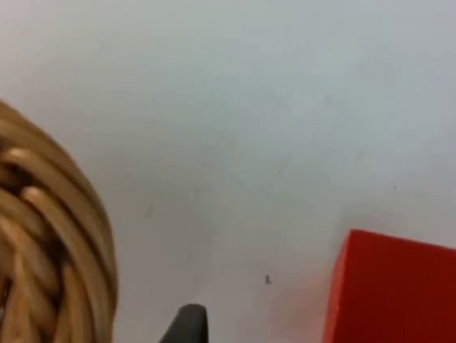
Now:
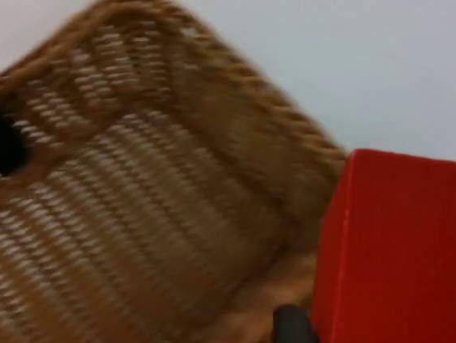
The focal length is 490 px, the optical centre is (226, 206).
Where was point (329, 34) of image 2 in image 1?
out of view
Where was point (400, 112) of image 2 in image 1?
[301, 23]
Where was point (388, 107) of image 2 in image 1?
[281, 21]
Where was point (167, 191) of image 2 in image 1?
out of view
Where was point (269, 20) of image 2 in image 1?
out of view
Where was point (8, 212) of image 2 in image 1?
out of view
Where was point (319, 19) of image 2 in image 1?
out of view
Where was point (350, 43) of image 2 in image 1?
out of view
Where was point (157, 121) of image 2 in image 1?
out of view
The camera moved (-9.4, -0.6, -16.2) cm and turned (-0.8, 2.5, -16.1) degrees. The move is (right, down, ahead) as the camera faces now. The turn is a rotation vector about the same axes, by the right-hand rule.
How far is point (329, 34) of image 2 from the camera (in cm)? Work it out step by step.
In image 1: out of view, so can't triangulate
Estimated depth ≈ 44.7 cm
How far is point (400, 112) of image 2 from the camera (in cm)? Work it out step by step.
In image 1: (301, 23)
Lens distortion: small
Corrected for the turn = (301, 23) rotated by (0.8, -2.5, 16.1) degrees = (328, 42)
Shift in x = 328 - 400 = -72 px
Pixels from centre = 328 - 226 = 102 px
Depth = (focal length × move right - pixels from centre × move ahead) / shift = (490 × (-9.4) - 102 × (-16.2)) / (-72) = (-4606 - (-1652.4)) / (-72) = -2953.6 / (-72) = 41.0 cm
